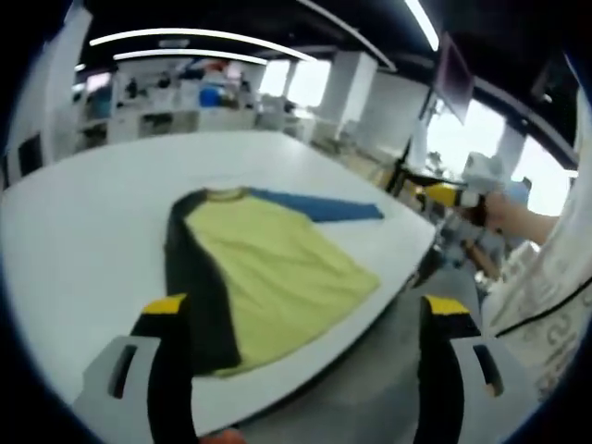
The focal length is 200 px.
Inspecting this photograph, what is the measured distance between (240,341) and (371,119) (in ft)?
18.753

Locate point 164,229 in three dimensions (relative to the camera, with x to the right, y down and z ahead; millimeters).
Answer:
(-297, 28, 341)

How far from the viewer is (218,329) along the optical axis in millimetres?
220

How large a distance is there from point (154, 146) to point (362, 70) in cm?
464.2

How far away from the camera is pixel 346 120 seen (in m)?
4.142

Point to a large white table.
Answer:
[83, 231]

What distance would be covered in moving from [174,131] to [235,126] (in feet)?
7.447

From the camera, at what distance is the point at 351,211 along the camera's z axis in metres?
0.615

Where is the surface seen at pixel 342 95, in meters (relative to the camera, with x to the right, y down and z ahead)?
(0.899, -2.803, 3.896)

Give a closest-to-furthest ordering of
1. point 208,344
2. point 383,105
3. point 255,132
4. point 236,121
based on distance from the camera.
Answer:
point 208,344 < point 255,132 < point 236,121 < point 383,105

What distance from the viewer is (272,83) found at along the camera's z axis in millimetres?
6688

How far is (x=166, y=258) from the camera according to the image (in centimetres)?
27.8

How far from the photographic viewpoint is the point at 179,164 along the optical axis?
1.944 feet

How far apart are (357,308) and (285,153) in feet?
2.651

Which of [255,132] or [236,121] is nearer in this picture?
[255,132]

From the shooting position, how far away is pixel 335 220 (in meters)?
0.548

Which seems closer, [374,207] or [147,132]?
[374,207]

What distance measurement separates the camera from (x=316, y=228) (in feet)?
1.601
